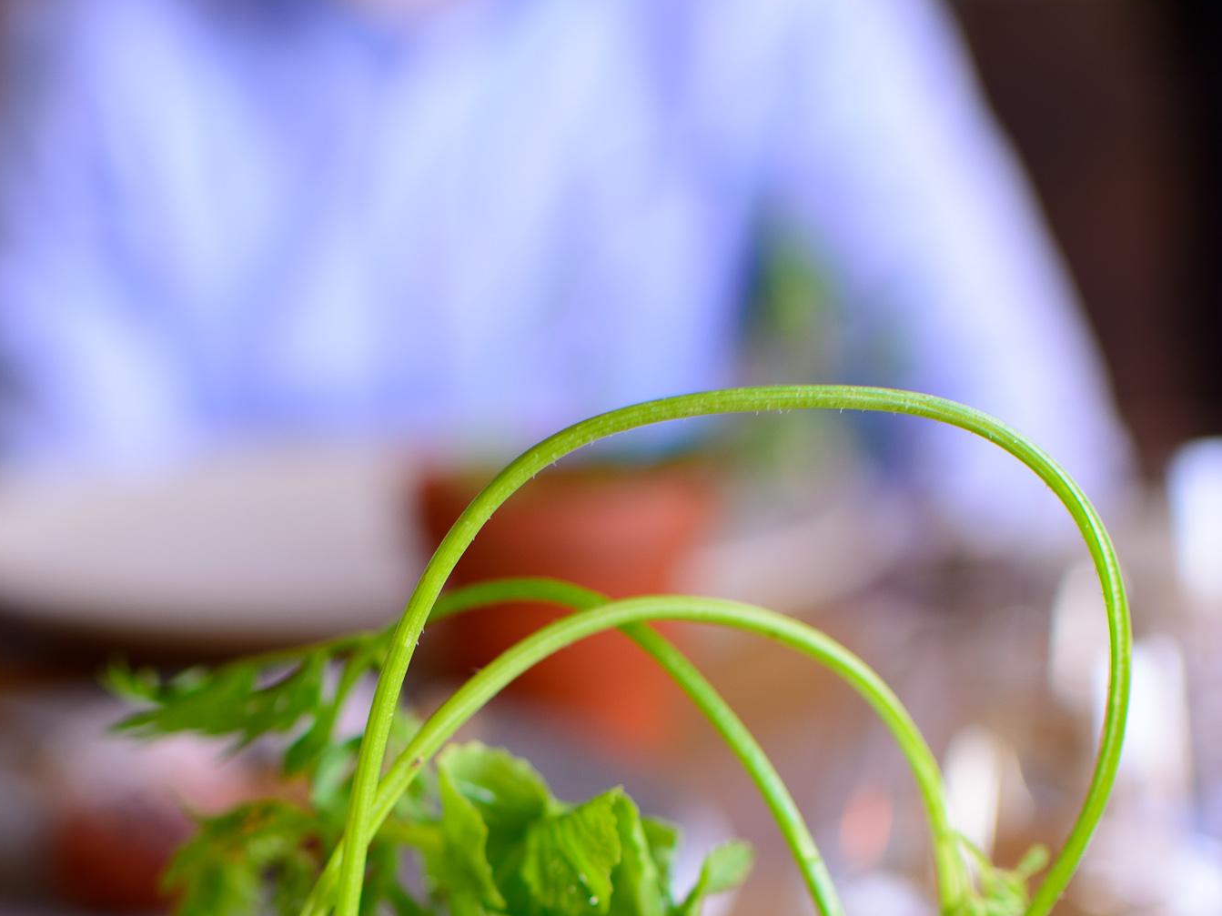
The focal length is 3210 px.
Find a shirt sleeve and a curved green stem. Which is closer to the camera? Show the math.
Shirt sleeve: at (929, 216), depth ~ 133.6 cm
Curved green stem: at (559, 452), depth ~ 36.0 cm
Comparison: 36.0 < 133.6
Closer: curved green stem
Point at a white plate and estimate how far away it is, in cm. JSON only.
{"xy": [297, 548], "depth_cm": 84.5}
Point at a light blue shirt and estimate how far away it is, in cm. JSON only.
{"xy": [502, 156], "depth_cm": 140.2}
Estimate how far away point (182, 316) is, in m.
1.382
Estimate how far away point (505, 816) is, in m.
0.403
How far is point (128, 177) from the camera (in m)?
1.370
